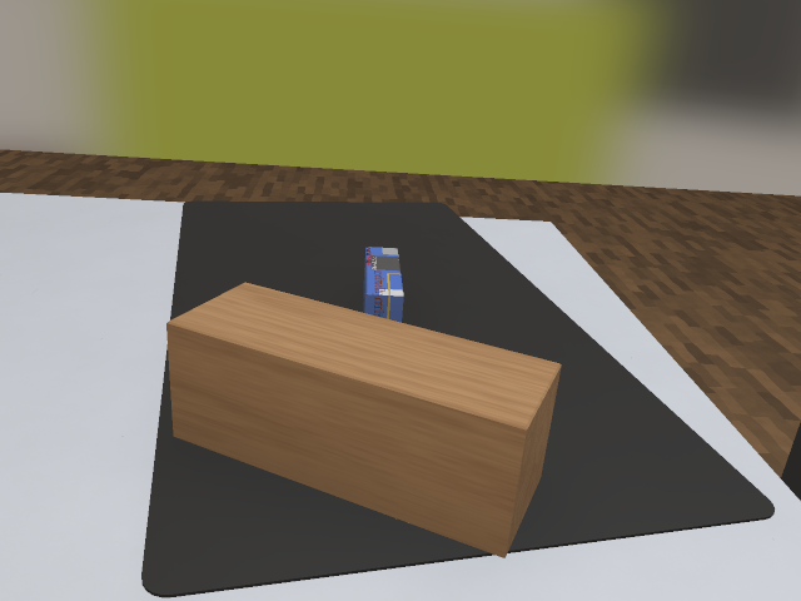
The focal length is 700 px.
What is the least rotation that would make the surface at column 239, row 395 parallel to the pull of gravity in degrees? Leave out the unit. 0
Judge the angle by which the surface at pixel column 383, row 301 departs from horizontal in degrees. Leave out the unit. 88
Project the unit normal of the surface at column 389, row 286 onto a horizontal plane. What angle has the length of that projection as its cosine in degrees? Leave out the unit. 90
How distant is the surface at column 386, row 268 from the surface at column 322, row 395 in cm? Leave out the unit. 18
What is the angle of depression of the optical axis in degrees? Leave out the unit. 23
